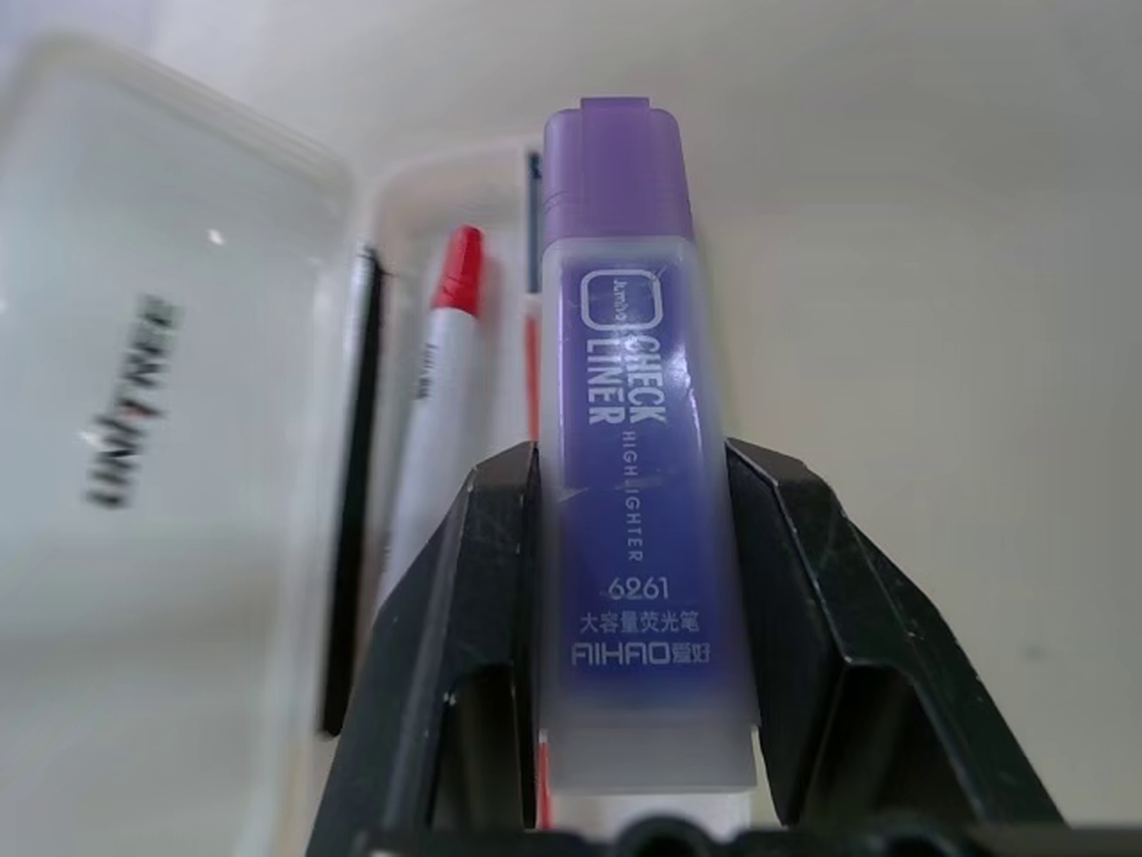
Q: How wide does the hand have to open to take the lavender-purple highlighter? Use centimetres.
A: 2.3
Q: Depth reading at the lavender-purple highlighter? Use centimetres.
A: 8.5
